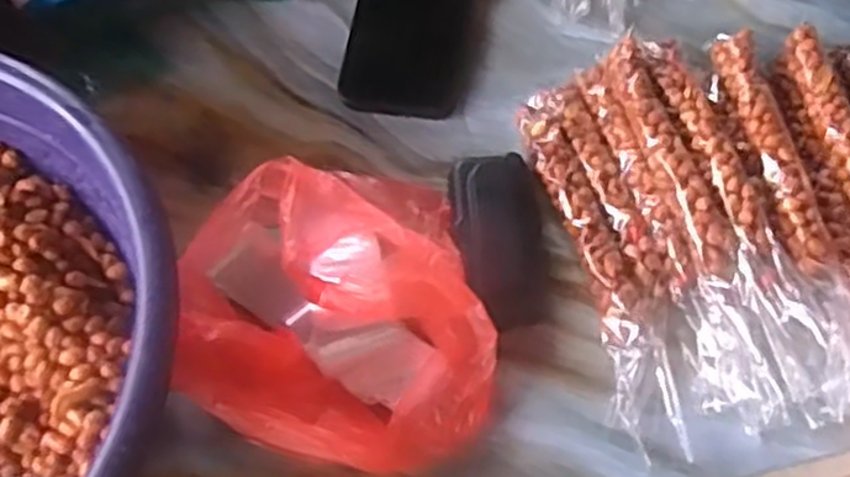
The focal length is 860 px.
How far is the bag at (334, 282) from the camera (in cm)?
45.8
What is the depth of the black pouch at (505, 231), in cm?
51.2
